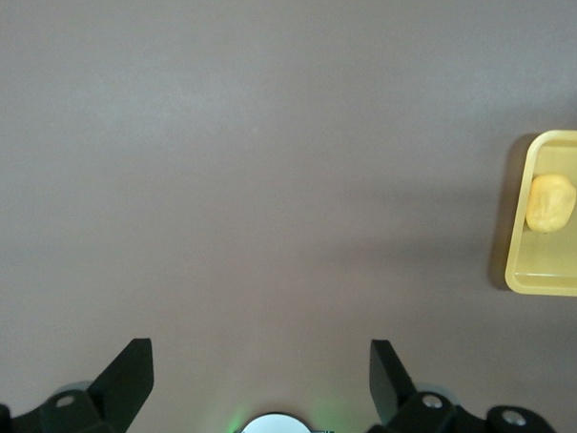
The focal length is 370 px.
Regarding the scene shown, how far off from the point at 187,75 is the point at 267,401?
1.936ft

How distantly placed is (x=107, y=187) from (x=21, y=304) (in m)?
0.29

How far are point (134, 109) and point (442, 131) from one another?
48.7cm

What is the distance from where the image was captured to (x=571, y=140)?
0.56 meters

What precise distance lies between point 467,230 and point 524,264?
4.58 inches

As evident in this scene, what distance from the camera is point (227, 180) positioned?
607 mm

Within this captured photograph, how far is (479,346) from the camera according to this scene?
0.65 meters

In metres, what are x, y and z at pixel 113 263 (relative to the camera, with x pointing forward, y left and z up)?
(0.644, 0.309, -0.083)

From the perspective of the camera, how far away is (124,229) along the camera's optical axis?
0.63m

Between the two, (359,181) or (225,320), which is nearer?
(359,181)

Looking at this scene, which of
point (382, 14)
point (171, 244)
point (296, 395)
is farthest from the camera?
point (296, 395)

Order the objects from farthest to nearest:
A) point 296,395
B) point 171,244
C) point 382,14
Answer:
1. point 296,395
2. point 171,244
3. point 382,14

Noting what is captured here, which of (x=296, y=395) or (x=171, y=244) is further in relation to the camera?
(x=296, y=395)

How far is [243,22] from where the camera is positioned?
55.9 centimetres

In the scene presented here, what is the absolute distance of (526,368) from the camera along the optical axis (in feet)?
2.13

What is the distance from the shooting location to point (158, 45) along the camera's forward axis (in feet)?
1.87

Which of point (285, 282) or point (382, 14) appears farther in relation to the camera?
point (285, 282)

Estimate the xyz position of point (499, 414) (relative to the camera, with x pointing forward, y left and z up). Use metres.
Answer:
(0.098, -0.057, -0.053)

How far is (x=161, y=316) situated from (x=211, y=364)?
0.423ft

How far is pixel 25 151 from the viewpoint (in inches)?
24.03

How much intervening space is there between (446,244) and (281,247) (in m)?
0.28

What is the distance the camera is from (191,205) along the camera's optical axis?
2.026ft

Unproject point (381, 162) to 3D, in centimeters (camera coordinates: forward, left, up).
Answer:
(59.3, -14.9, 8.6)
